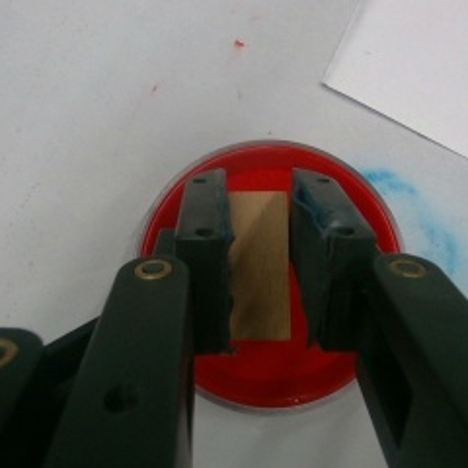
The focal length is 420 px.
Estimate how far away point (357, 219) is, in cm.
8.5
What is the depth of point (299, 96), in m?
0.15
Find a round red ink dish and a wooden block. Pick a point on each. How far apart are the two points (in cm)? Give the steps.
Round red ink dish: pixel (277, 375), depth ~ 11.7 cm
Wooden block: pixel (260, 318), depth ~ 10.2 cm
Gap in the image plane ~ 1.9 cm
Depth gap = 11.7 - 10.2 = 1.5 cm
Straight-line distance = sqrt(gap in the image plane**2 + depth gap**2) = sqrt(1.9**2 + 1.5**2) = 2.4 cm
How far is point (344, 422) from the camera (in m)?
0.13
